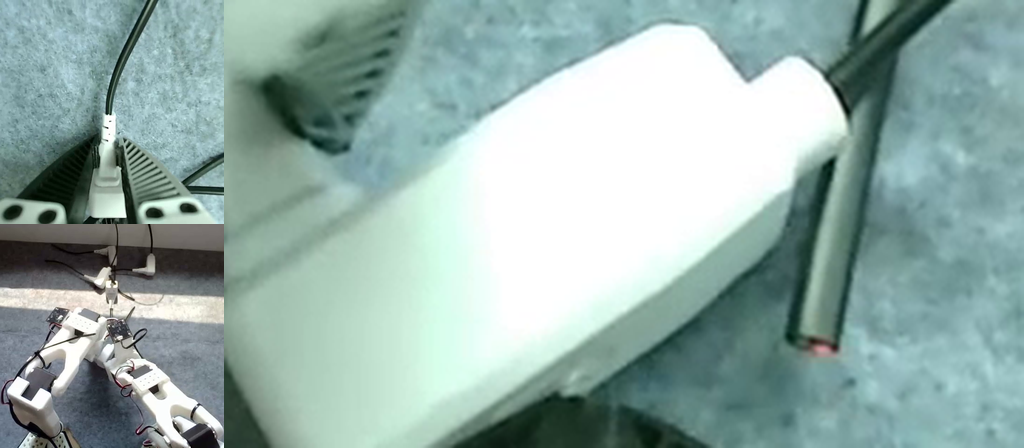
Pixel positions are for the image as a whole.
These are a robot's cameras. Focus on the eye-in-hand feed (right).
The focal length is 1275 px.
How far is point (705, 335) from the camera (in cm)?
13.7
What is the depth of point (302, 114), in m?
0.12
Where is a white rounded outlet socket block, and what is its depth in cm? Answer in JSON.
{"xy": [517, 250], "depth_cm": 11.5}
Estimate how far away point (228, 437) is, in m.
0.14
